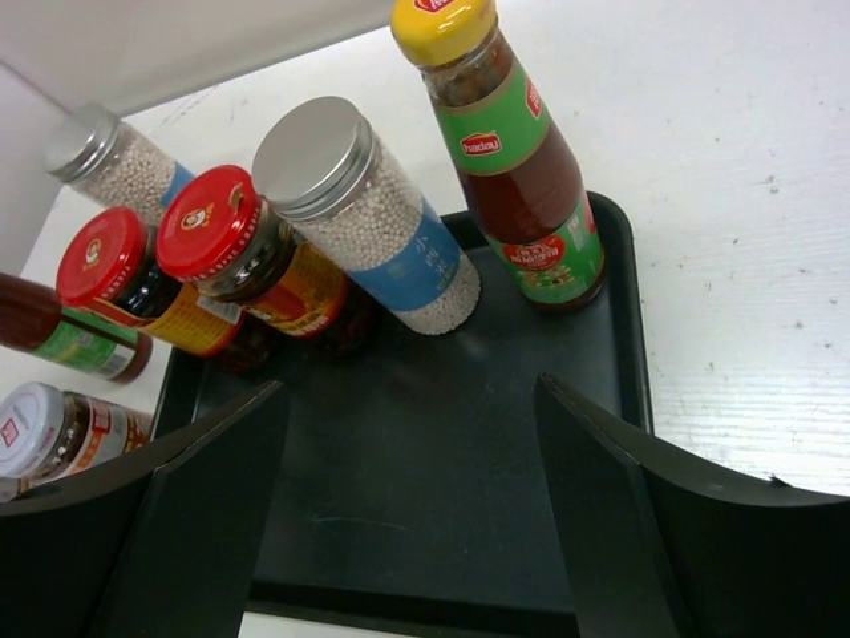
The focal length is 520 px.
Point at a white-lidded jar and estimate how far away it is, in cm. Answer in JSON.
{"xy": [326, 173], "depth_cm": 21.2}
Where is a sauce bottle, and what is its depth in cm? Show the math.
Pixel: (514, 162)
Opposite edges: (456, 168), (554, 124)
Size in the image = √((554 − 456)² + (168 − 124)²) = 107 px
Physical size ≈ 4.2 cm
Depth = focal length × physical size ÷ size in the image = 520 × 4.2 ÷ 107 = 20.4 cm
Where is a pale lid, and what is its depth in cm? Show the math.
Pixel: (33, 408)
Opposite edges: (31, 383), (31, 472)
Size in the image = 472 − 383 = 89 px
Physical size ≈ 5.8 cm
Depth = focal length × physical size ÷ size in the image = 520 × 5.8 ÷ 89 = 33.9 cm
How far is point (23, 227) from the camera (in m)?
0.693
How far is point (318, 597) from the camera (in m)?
0.294
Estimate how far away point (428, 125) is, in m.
0.420
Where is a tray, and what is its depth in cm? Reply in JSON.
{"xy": [412, 525], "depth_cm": 29.4}
